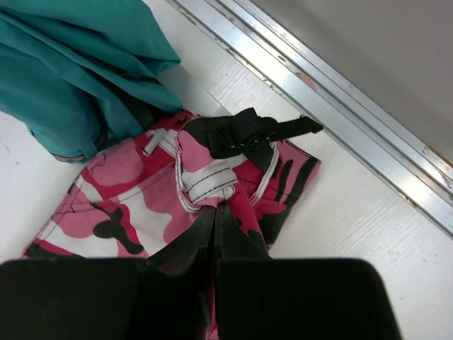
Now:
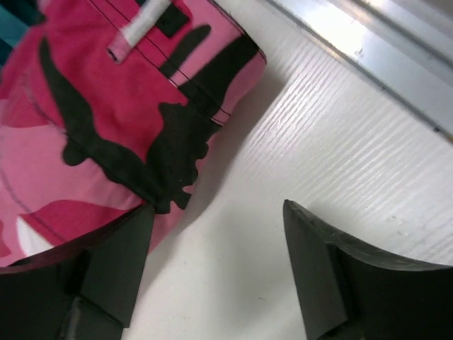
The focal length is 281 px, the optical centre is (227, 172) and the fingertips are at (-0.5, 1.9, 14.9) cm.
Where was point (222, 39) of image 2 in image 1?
[299, 164]
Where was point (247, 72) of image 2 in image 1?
[312, 174]
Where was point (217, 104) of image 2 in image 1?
[298, 198]
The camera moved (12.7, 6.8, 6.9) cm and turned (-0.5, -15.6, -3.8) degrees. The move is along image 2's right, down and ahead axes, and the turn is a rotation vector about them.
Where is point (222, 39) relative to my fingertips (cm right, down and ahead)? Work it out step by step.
Match in image 1: (299, 164)
Lens distortion: small
Corrected for the turn = (299, 164) rotated by (0.5, 15.6, 3.8) degrees = (390, 169)
Shift in x = 390 - 222 = 168 px
Pixels from centre = 390 - 227 = 163 px
Depth = (focal length * move right - pixels from centre * move ahead) / shift = (281 * 12.7 - 163 * 6.9) / 168 = (3568.7 - 1124.7) / 168 = 2444 / 168 = 14.5 cm
Right of the camera = (x - centre x) * depth / focal length = (222 - 227) * 14.5 / 281 = -0.3 cm
Down from the camera = (y - centre y) * depth / focal length = (39 - 172) * 14.5 / 281 = -6.9 cm
Offset = (right, down, depth) - fingertips = (-0.3, -6.9, 14.5) - (-0.5, 1.9, 14.9) = (0.2, -8.8, -0.4) cm
Between the fingers? no
